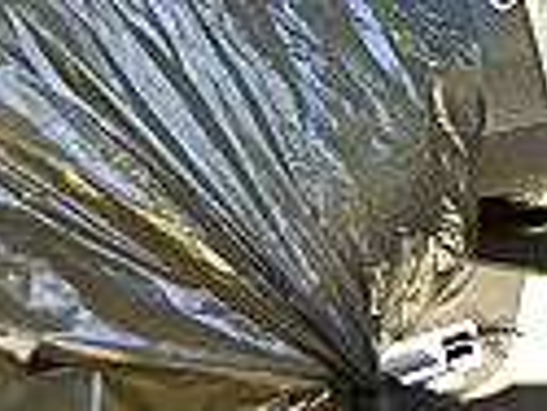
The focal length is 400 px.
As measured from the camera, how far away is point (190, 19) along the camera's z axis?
0.441 ft

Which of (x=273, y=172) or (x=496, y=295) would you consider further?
(x=496, y=295)

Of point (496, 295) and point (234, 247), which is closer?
point (234, 247)

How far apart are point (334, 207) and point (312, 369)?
0.173 ft

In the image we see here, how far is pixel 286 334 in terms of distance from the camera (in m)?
0.124

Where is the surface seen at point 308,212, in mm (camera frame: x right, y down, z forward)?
(12, 2, 132)

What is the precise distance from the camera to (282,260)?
12.7cm

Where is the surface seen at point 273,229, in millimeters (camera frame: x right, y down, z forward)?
(0, 8, 128)

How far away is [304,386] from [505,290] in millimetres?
464

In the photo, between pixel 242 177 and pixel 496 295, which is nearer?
pixel 242 177

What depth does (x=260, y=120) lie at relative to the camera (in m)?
0.135

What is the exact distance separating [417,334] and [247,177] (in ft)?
1.311

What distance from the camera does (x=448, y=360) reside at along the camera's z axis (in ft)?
1.497

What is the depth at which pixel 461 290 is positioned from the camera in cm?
47.1

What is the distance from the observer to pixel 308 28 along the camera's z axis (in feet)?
0.473

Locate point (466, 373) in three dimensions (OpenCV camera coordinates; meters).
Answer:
(0.231, 0.202, 0.466)

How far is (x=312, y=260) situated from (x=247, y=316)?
0.027m

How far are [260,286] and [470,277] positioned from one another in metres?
0.428

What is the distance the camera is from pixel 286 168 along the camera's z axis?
0.437ft

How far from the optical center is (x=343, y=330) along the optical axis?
132 mm

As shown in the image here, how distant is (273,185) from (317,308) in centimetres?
4.4
